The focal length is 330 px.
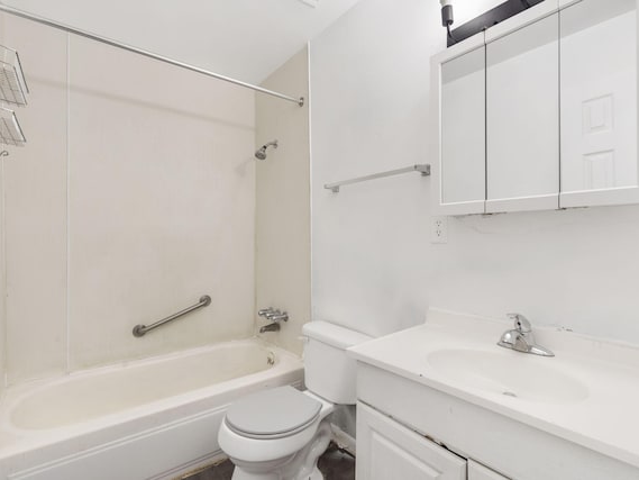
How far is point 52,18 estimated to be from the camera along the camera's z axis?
5.83 feet

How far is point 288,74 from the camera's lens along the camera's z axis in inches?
88.4

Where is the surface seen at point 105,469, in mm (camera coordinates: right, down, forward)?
(-887, 948, 1354)

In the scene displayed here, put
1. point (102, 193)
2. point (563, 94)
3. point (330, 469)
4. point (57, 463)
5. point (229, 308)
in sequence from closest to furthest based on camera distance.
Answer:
1. point (563, 94)
2. point (57, 463)
3. point (330, 469)
4. point (102, 193)
5. point (229, 308)

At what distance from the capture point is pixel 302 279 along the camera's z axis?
214 centimetres

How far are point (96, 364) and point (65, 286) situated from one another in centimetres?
51

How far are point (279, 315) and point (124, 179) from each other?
133 cm

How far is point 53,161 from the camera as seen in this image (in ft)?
6.02

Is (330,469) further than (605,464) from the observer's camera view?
Yes

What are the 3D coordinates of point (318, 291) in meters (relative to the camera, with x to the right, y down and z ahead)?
(-0.01, 0.32, 2.02)

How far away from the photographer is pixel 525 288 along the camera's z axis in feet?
3.67

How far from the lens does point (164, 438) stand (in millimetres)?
1492

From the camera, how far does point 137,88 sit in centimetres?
210

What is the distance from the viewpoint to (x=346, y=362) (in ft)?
5.07

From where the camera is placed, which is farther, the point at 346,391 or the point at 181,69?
the point at 181,69

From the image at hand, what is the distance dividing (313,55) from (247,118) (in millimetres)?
763

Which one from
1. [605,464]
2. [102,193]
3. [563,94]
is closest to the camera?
[605,464]

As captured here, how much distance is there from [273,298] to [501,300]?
62.8 inches

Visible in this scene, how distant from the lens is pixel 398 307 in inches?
60.4

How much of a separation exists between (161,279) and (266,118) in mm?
1377

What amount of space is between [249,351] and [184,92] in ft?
6.24

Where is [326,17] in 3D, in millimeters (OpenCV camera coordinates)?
(38, -1252, 1837)

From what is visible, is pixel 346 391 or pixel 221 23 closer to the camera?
pixel 346 391
